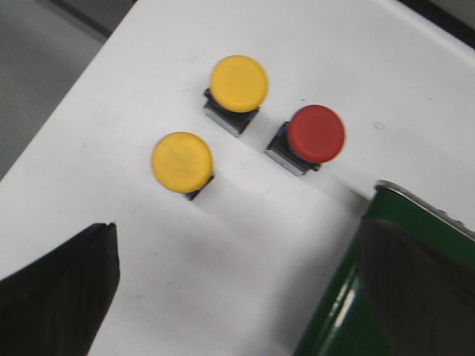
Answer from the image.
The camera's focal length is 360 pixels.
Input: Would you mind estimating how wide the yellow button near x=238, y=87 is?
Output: Around 1.4 inches across.
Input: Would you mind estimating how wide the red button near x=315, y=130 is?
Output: Around 1.4 inches across.
